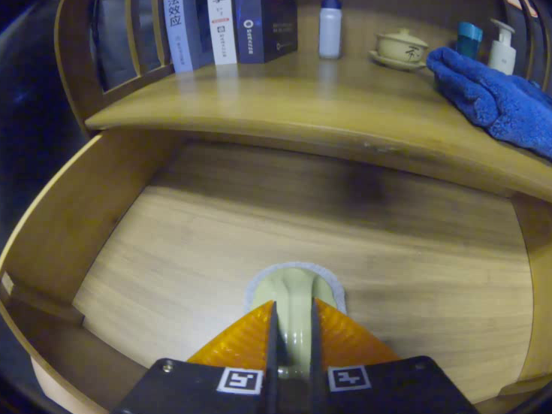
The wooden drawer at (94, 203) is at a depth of twenty-one centimetres.
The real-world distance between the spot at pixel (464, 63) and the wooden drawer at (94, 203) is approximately forty-one centimetres.
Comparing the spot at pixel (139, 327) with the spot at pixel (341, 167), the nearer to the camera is the spot at pixel (139, 327).
